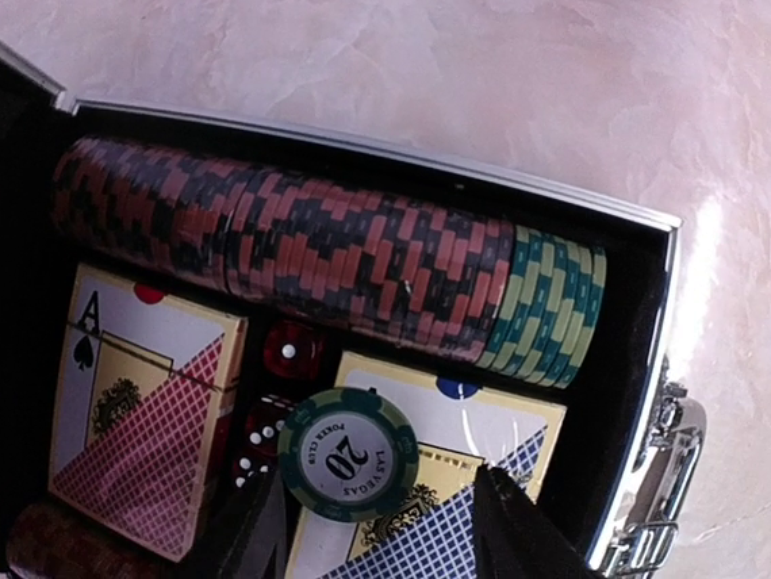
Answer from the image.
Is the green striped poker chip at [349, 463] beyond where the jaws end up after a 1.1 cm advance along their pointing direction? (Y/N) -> Y
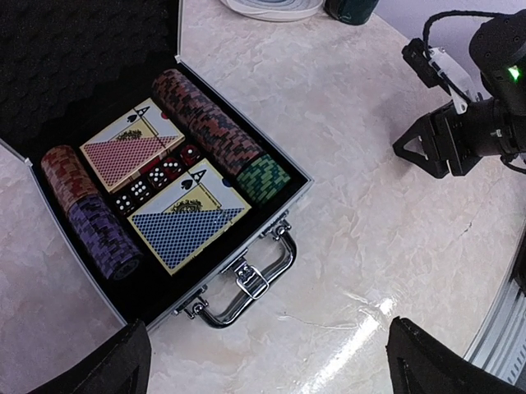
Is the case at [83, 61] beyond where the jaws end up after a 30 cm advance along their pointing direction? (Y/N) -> N
